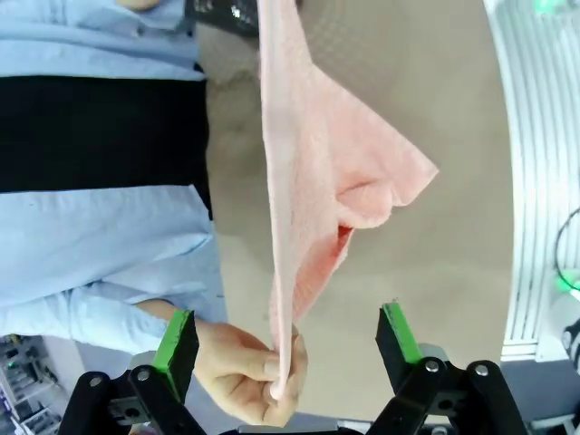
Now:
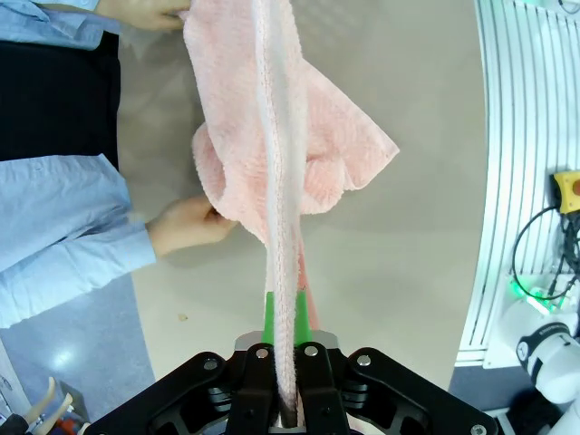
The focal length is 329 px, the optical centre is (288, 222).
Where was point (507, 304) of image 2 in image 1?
[553, 298]
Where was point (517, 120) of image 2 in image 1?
[546, 127]
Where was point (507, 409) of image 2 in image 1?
[572, 415]
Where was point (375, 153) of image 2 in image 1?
[418, 174]
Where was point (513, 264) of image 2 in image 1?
[556, 260]
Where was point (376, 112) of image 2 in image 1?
[417, 138]
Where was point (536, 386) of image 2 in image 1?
[577, 371]
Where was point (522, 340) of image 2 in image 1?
[566, 330]
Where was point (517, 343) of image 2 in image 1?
[561, 334]
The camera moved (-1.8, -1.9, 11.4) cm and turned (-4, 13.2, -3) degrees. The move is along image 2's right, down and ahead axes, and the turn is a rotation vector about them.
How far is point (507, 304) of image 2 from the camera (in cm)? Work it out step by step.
Match in image 1: (553, 298)
Lens distortion: too large to triangulate
Depth: about 59.5 cm
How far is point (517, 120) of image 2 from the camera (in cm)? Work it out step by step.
Match in image 1: (546, 127)
Lens distortion: too large to triangulate
Depth: about 51.7 cm
